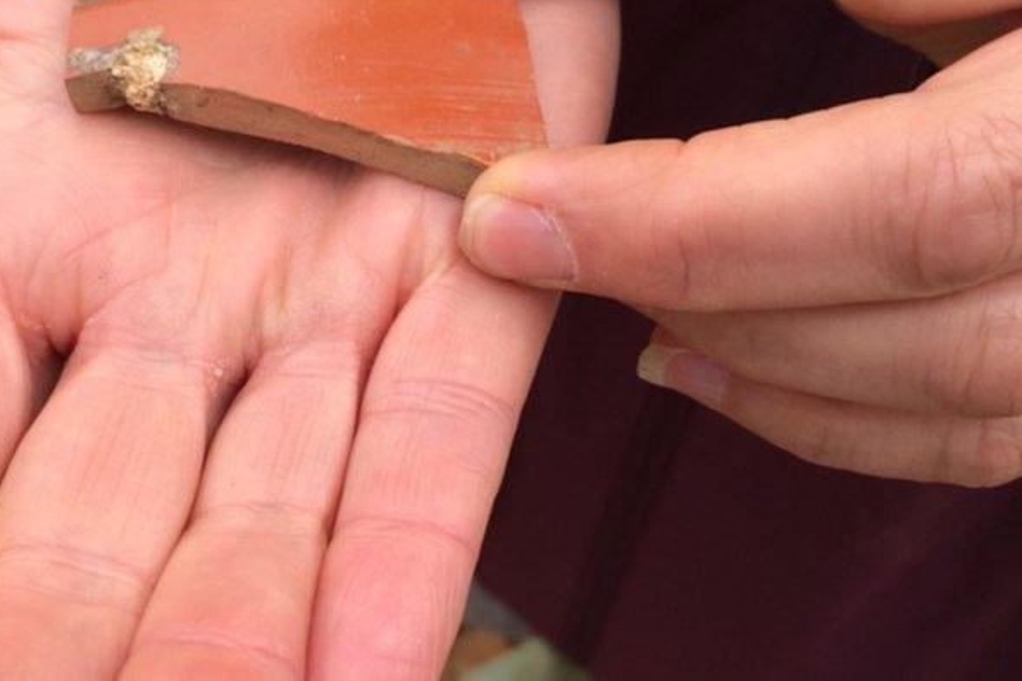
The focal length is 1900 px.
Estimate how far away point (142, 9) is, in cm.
26.0
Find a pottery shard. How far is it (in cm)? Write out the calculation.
Position in the image: (319, 45)
Edges: (74, 18), (533, 73)
Size in pixels = sqrt((533 - 74)^2 + (73 - 18)^2) = 462 px
Physical size ≈ 6.3 cm
Depth = focal length * physical size / size in pixels = 1900 * 6.3 / 462 = 25.9 cm
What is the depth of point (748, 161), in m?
0.215
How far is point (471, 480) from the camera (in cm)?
22.7
